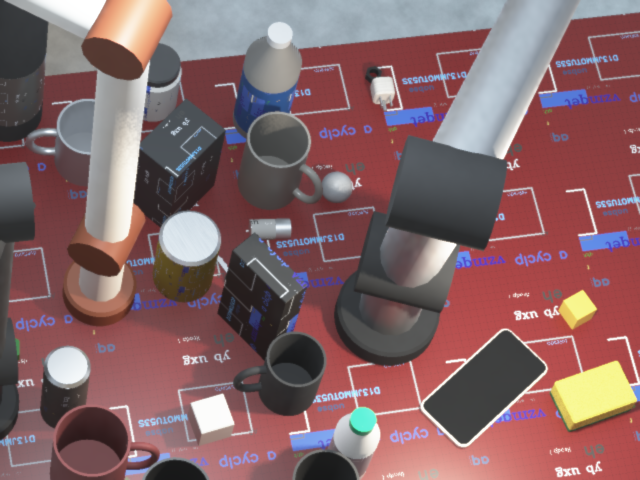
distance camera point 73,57 The depth is 3.92 meters.
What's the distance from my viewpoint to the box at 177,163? The box at 177,163 sits about 2.81 meters away.
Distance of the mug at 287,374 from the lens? The depth is 2.86 meters.
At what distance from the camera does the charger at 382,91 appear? Maybe 3.02 meters.
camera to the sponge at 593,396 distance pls It's about 2.87 meters away.
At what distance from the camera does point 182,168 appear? Somewhere near 2.80 meters.
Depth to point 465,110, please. Its depth is about 2.48 meters.
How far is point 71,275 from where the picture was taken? About 2.84 meters.
